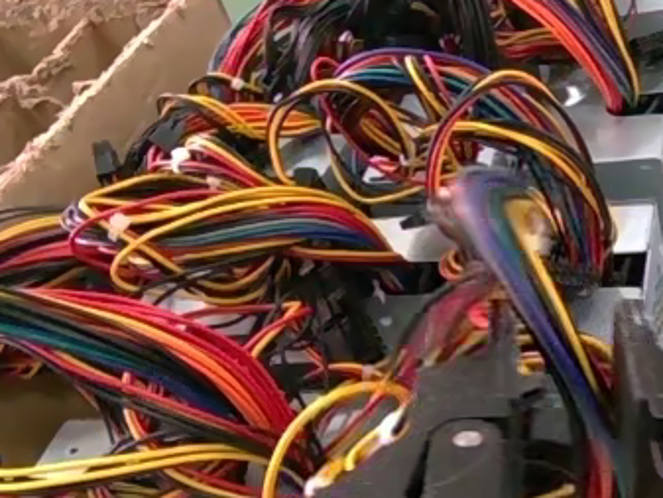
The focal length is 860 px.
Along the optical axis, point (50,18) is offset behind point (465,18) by twenty-three centimetres.
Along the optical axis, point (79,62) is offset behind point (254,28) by eleven centimetres.
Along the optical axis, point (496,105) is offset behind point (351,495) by seventeen centimetres.
